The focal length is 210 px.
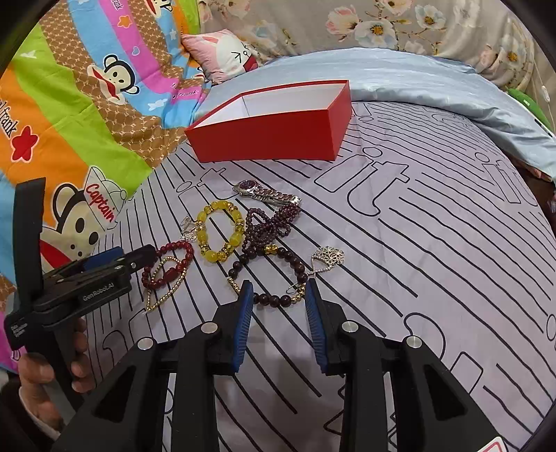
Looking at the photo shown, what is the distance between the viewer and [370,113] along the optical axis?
317mm

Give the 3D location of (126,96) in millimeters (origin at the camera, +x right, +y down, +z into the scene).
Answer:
(-430, -388, 398)

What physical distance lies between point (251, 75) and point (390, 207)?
0.887 meters

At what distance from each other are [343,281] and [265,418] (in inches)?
4.35

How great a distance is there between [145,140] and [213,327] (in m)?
0.561

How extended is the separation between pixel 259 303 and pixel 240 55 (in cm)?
114.9

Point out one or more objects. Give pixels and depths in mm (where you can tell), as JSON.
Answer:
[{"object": "yellow bead bracelet", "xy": [219, 233]}, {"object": "lavender striped sheet", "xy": [434, 261], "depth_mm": 135}, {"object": "dark bead bracelet", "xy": [275, 299]}, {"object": "purple bead strand", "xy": [275, 223]}, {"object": "silver watch", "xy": [264, 193], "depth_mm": 230}]

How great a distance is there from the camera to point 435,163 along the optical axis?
200 mm

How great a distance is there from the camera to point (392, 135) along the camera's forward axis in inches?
10.10

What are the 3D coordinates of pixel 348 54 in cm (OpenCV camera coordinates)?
(33.3, -86.4, 72.7)

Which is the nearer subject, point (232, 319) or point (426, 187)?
point (232, 319)

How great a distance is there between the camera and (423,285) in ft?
0.418

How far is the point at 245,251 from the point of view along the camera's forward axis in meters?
0.184

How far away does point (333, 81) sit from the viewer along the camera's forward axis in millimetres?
301

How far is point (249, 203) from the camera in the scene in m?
0.232

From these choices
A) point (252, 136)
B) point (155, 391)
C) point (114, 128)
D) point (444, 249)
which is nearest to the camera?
point (155, 391)

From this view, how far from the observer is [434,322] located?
108 mm

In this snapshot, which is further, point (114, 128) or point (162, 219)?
point (114, 128)
